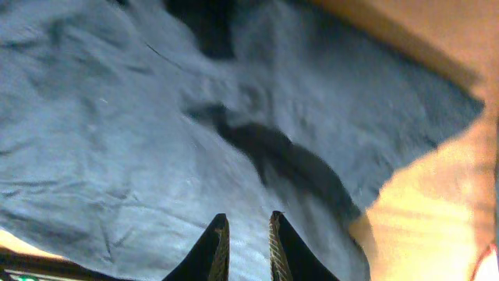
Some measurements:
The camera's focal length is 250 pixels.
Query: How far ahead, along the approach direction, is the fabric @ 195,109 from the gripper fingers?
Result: ~0.096 m
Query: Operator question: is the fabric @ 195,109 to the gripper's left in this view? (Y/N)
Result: Y
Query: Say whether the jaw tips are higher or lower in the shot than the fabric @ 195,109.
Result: lower
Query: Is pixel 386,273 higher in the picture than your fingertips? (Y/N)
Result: N
